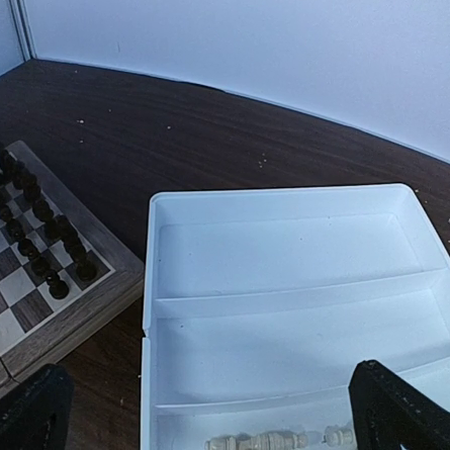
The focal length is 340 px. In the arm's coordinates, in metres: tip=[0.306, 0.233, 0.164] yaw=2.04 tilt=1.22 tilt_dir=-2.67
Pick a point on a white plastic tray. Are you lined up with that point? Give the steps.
White plastic tray: at (282, 202)
Where the gripper would land if lowered vertically: (215, 442)
Offset right in the image ≈ 0.069 m
Offset up in the image ≈ 0.206 m
Image right, in the arm's axes = (cos(yaw), sin(yaw)) = (cos(2.04), sin(2.04)) = (-0.452, 0.892)
Image up, in the arm's axes = (-sin(yaw), cos(yaw)) = (-0.892, -0.452)
Move = offset right × image right + offset up × image up = 0.069 × (-0.452, 0.892) + 0.206 × (-0.892, -0.452) = (-0.215, -0.032) m
Target = tip + move = (0.306, 0.233) + (-0.215, -0.032) = (0.091, 0.201) m
Length of the move = √((-0.215)² + (-0.032)²) = 0.217 m
Lined up (within 0.02 m)? 0.217 ≥ 0.02, so no
